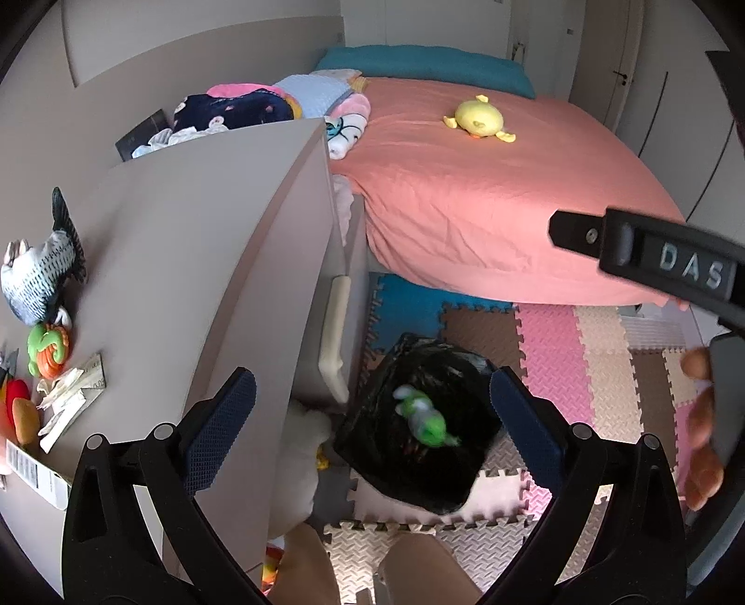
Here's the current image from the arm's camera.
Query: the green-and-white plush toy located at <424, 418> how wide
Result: 89 millimetres.
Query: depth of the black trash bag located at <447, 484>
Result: 594 millimetres.
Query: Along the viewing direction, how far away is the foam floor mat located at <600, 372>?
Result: 811 millimetres.
